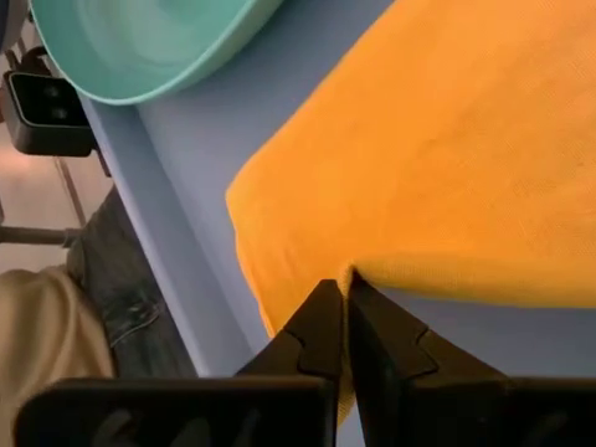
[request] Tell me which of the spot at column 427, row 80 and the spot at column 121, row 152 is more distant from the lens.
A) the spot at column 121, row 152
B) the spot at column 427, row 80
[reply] A
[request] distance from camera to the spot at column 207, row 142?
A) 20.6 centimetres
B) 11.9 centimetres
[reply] A
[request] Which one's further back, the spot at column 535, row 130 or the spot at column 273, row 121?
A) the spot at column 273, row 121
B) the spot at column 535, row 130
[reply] A
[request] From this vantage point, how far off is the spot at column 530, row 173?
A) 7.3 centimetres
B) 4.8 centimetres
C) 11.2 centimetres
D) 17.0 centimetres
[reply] C
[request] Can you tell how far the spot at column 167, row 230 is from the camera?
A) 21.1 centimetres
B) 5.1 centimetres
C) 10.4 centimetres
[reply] A
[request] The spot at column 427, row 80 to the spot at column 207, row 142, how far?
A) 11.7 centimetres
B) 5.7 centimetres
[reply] A
